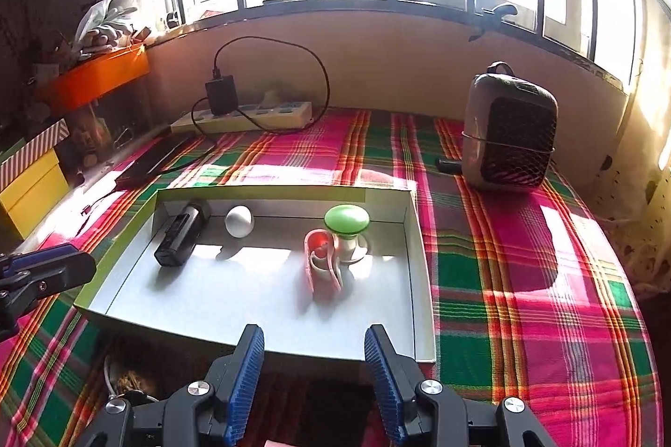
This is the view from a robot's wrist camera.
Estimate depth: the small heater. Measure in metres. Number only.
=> 0.212
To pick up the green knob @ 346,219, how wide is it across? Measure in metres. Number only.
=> 0.033
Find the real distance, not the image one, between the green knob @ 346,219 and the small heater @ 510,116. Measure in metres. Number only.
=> 0.209
